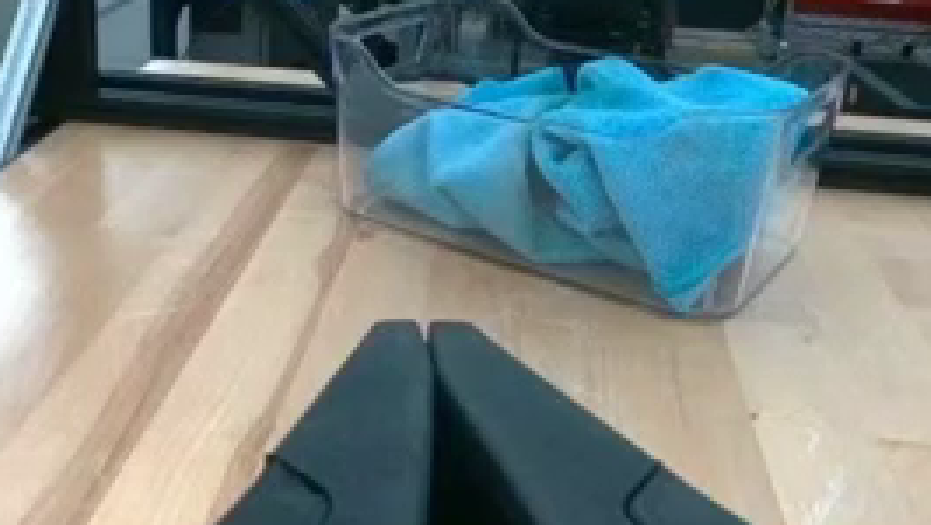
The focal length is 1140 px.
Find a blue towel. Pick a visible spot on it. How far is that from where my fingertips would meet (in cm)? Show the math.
Where the fingertips would meet: at (437, 361), depth ~ 10.9 cm
Blue towel: at (603, 169), depth ~ 53.3 cm
Ahead = object depth - fingertip depth = 53.3 - 10.9 = 42.4 cm
Right of the fingertips ~ 11.9 cm
Down from the fingertips ~ -1.8 cm
Distance = sqrt(ahead**2 + right**2 + down**2) = sqrt(42.4**2 + 11.9**2 + (-1.8)**2) = 44.1 cm
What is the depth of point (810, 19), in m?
3.48
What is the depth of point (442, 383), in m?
0.09
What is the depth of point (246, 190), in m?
0.68
